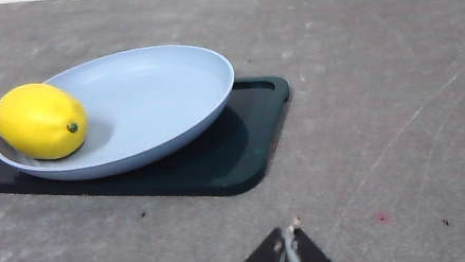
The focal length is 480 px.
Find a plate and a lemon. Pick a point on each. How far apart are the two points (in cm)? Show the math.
Plate: pixel (151, 97), depth ≈ 44.4 cm
Lemon: pixel (40, 121), depth ≈ 35.1 cm
Gap in the image plane ≈ 6.1 cm
Depth gap = 44.4 - 35.1 = 9.3 cm
Total distance = √(gap in the image plane² + depth gap²) = √(6.1² + 9.3²) = 11.1 cm
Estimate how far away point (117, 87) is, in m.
0.464
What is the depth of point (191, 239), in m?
0.303
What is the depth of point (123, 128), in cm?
40.7
